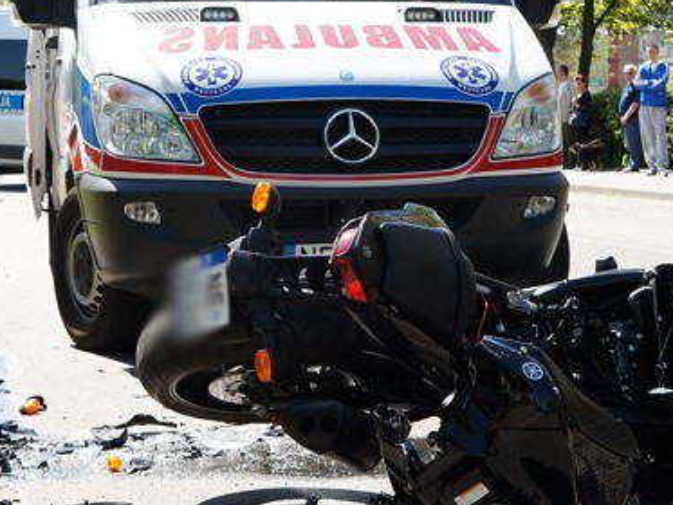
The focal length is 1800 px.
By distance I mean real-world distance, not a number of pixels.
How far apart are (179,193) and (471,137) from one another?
4.08 ft

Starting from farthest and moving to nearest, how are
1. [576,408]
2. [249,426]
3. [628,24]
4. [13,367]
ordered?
[628,24], [13,367], [249,426], [576,408]

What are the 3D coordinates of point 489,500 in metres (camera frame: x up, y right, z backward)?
(-0.67, 0.42, -4.91)

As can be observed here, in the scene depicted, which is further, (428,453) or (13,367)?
(13,367)

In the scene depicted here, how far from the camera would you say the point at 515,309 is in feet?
18.0

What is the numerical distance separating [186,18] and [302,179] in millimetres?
1031

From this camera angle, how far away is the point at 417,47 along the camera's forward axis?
24.9ft

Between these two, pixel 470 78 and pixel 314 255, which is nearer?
pixel 314 255

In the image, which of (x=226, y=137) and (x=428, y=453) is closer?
(x=428, y=453)

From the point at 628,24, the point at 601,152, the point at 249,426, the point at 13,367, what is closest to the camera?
the point at 249,426

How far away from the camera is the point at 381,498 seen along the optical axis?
5.72 metres

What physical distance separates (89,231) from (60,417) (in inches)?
35.7

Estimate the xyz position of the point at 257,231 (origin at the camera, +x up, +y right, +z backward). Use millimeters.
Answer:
(61, -232, -5243)

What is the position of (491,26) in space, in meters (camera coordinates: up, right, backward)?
(1.01, 0.69, -8.03)

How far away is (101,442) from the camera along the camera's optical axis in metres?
6.65

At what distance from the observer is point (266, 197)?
5078 millimetres

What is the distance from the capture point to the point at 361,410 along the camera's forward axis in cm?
521

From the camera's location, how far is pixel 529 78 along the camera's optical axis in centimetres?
769

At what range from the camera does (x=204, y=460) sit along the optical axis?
637cm

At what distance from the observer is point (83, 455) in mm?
6465

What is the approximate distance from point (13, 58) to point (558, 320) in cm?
1859

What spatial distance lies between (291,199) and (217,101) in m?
0.50

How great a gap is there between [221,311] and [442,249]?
71 cm
